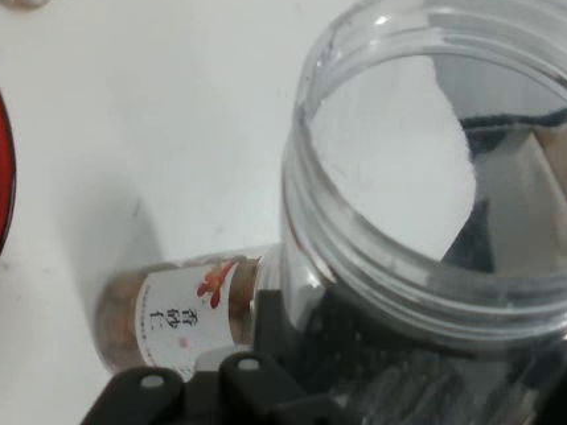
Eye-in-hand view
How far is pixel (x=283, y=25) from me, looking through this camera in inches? 23.4 inches.
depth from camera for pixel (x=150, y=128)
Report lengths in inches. Looks like 18.1 inches.
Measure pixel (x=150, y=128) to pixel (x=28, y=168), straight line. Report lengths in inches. 3.5 inches or so.
